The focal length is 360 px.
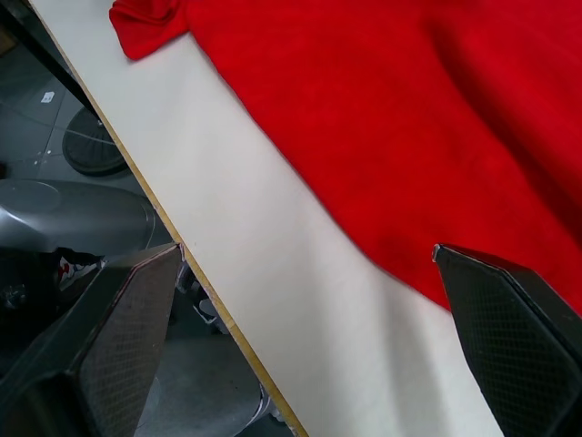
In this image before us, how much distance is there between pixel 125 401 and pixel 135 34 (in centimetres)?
26.6

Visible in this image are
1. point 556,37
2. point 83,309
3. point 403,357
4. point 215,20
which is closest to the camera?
point 83,309

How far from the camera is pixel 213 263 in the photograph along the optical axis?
0.168m

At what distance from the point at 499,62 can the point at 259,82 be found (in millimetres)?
128

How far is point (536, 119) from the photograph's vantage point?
0.151 m

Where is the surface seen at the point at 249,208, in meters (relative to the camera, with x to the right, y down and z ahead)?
(-0.020, -0.004, 0.176)

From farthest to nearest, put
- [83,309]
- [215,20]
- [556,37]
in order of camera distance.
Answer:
[215,20], [556,37], [83,309]

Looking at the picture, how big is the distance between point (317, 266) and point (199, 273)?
2.31 inches

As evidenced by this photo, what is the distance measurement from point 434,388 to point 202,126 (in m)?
0.175

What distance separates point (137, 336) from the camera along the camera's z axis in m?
0.072

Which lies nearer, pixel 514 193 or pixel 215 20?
pixel 514 193

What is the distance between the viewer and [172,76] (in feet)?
0.776

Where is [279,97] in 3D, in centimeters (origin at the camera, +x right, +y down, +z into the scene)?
(-0.7, -6.9, 20.7)

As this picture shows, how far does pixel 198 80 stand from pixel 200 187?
82 millimetres

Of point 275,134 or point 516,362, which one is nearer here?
point 516,362

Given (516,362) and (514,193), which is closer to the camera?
(516,362)

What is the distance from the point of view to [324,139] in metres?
0.187

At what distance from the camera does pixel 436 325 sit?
133 mm

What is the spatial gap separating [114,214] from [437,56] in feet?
1.170

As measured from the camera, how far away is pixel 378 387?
0.422 ft

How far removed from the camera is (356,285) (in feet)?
0.485

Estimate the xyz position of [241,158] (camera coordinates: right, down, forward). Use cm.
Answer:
(-2.7, -3.1, 19.1)

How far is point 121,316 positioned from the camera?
65mm
